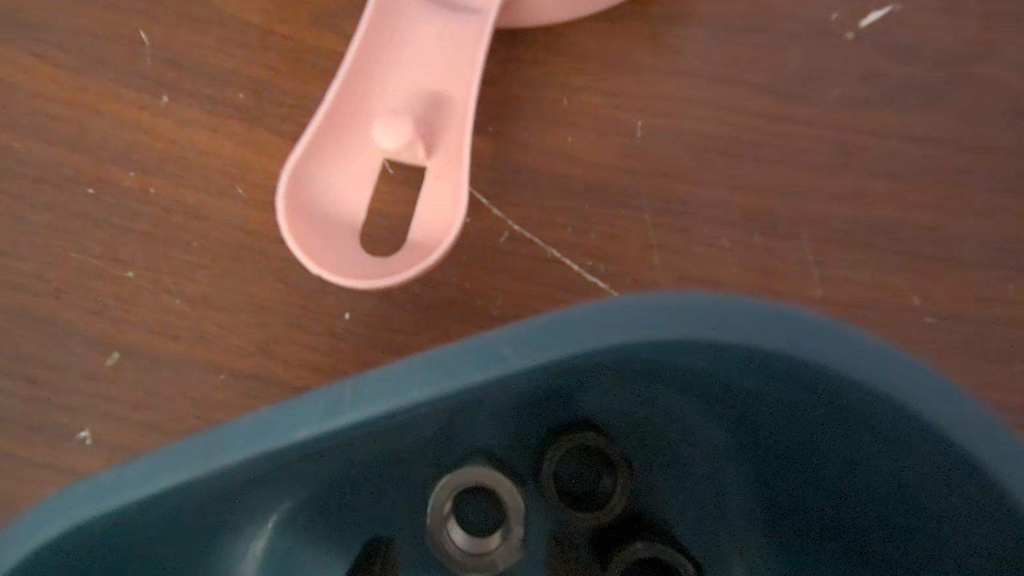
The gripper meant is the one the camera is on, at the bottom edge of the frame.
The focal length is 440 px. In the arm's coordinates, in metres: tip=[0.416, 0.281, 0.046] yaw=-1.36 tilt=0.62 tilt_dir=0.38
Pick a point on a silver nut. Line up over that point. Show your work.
Silver nut: at (475, 525)
Spot straight below the gripper: (482, 542)
Error right in the image ≈ -0.001 m
Error up in the image ≈ 0.003 m
Image right, in the arm's axes = (cos(yaw), sin(yaw)) = (cos(-1.36), sin(-1.36)) = (0.209, -0.978)
Image up, in the arm's axes = (-sin(yaw), cos(yaw)) = (0.978, 0.209)
Move = error right × image right + error up × image up = -0.001 × (0.209, -0.978) + 0.003 × (0.978, 0.209) = (0.003, 0.002) m
New position = tip + move = (0.416, 0.281) + (0.003, 0.002) = (0.419, 0.283) m
Length of the move = √(0.003² + 0.002²) = 0.004 m
Lined up before moving (within 0.02 m)? 0.004 < 0.02, so yes
